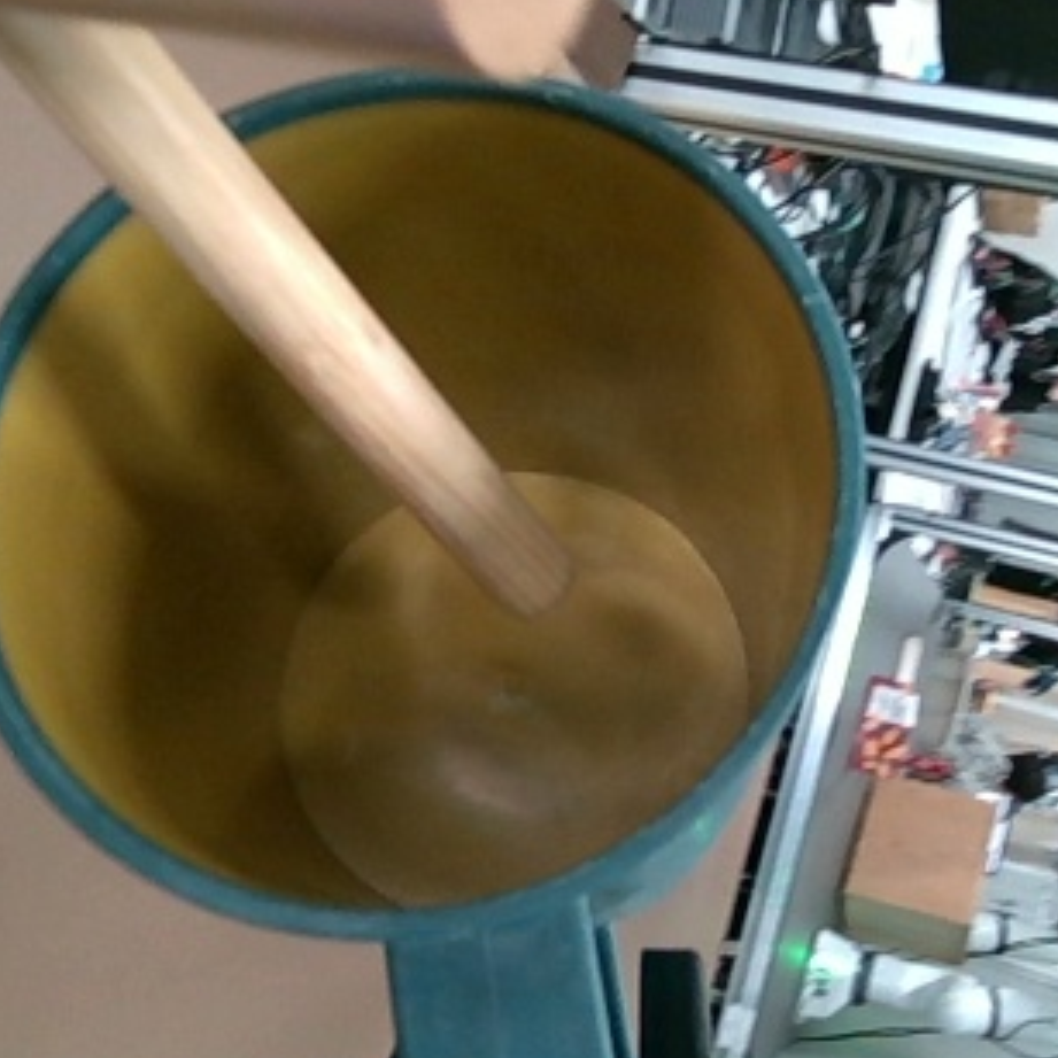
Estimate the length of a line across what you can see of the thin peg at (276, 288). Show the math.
Real size: about 1.0 cm
Edges: (235, 325), (322, 247)
Apparent size = sqrt((322 - 235)^2 + (325 - 247)^2) = 117 px
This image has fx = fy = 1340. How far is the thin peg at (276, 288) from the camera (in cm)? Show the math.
Depth = focal length * real size / apparent size = 1340 * 1.0 / 117 = 11.5 cm
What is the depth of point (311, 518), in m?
0.177
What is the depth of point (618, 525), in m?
0.186
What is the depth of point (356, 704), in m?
0.178
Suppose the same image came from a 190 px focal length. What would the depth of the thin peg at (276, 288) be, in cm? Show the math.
Depth = focal length * real size / apparent size = 190 * 1.0 / 117 = 1.6 cm
